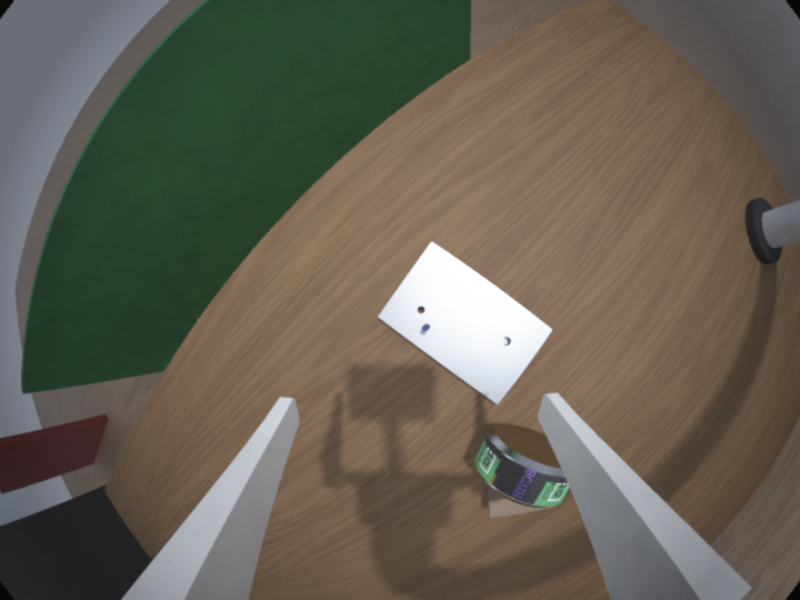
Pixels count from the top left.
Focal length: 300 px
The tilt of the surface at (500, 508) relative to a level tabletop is 0 deg.
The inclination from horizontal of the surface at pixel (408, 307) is 0 deg.
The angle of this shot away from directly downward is 10 deg.
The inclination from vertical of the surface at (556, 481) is 79 deg.
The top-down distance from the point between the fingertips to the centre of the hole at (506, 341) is 6 centimetres.
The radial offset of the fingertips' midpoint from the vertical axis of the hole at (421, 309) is 5 centimetres.
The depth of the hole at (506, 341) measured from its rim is 1 centimetre.
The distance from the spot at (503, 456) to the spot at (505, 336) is 10 centimetres.
